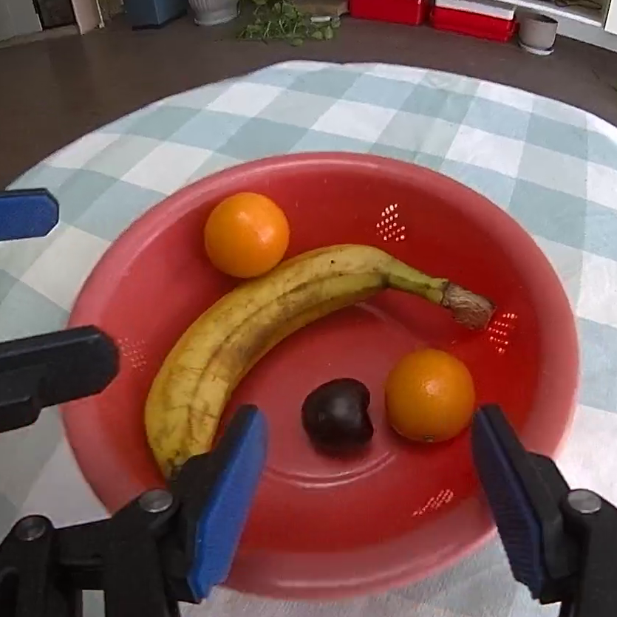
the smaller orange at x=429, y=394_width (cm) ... 4
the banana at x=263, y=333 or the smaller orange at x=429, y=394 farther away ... banana
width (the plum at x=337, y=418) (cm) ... 3
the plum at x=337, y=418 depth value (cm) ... 17
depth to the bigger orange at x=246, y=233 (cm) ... 19
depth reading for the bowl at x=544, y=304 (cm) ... 16
